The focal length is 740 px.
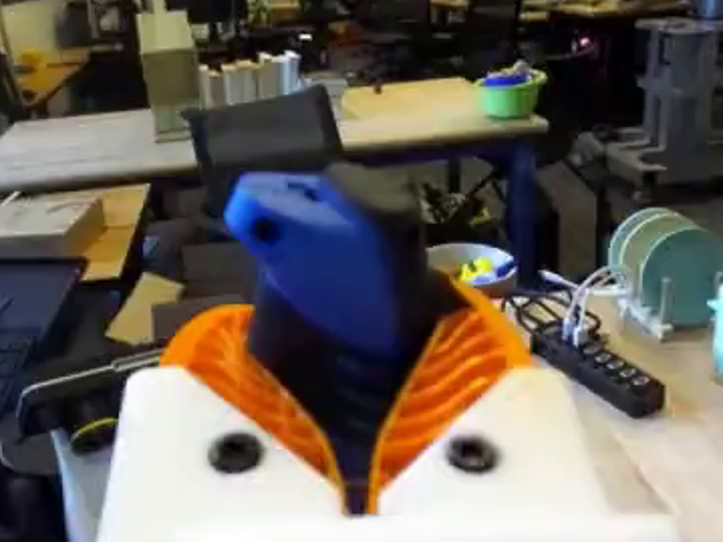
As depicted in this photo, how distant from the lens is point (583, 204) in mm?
3520

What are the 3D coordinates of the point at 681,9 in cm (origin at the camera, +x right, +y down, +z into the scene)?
(162.4, -133.4, 372.2)

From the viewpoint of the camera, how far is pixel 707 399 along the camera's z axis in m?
0.735

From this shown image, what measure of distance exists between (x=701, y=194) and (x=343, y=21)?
7.993 feet

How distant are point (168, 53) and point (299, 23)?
2739 mm

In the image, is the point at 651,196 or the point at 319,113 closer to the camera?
the point at 319,113

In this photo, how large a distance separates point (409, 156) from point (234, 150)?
1.787ft

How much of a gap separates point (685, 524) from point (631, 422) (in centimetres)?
12.8

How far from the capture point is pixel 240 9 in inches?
171.31

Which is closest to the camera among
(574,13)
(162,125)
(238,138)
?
(238,138)

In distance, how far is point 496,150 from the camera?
2174mm

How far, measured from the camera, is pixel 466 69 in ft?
14.250

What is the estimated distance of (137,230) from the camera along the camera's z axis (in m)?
1.604

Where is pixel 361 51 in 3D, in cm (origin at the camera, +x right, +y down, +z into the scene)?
(-0.2, -139.7, 462.2)

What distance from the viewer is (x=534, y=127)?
2181 mm

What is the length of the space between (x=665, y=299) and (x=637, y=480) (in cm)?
29.8

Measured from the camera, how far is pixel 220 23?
433.7 centimetres

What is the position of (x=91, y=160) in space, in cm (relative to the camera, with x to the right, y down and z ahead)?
(-75.7, -31.1, 203.7)

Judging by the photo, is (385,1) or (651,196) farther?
(385,1)

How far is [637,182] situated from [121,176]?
8.108 ft

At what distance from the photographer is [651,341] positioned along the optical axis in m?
0.841

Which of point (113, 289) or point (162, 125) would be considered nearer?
point (113, 289)

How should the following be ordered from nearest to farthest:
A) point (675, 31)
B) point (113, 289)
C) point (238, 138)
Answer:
point (113, 289), point (238, 138), point (675, 31)
